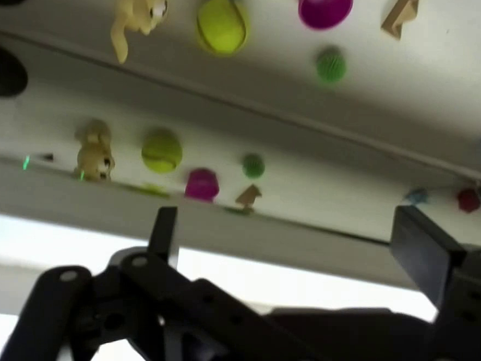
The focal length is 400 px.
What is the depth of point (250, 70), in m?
0.545
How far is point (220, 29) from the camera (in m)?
0.438
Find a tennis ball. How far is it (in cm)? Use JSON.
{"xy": [222, 26], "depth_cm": 43.5}
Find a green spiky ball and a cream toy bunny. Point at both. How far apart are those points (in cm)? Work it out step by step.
Green spiky ball: pixel (330, 65), depth ≈ 52.3 cm
Cream toy bunny: pixel (142, 0), depth ≈ 36.8 cm
Gap in the image plane ≈ 22.0 cm
Depth gap = 52.3 - 36.8 = 15.5 cm
Straight-line distance = √(gap in the image plane² + depth gap²) = √(22.0² + 15.5²) = 26.9 cm
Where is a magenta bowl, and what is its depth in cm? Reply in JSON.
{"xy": [325, 3], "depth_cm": 44.5}
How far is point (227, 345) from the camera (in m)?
0.078
